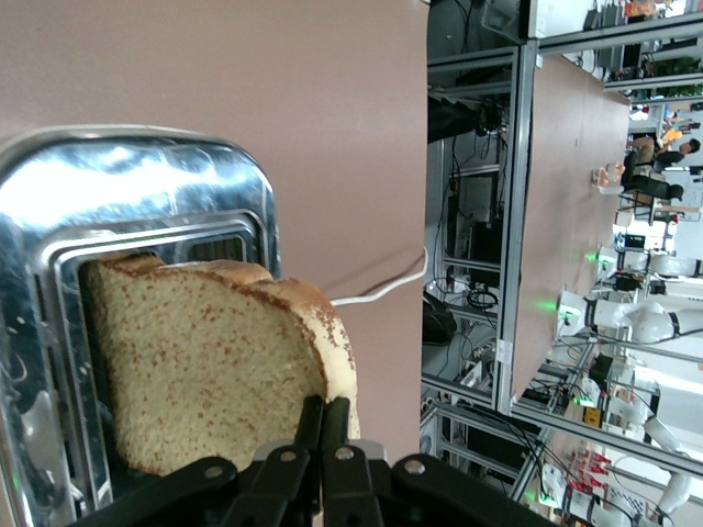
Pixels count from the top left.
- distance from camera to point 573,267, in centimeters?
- About 206.6 centimeters.
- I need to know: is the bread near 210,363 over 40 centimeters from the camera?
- no
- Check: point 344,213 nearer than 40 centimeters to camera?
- no
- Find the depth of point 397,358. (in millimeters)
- Close to 780 millimeters.
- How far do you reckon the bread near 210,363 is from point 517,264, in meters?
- Roughly 1.311 meters in a straight line.
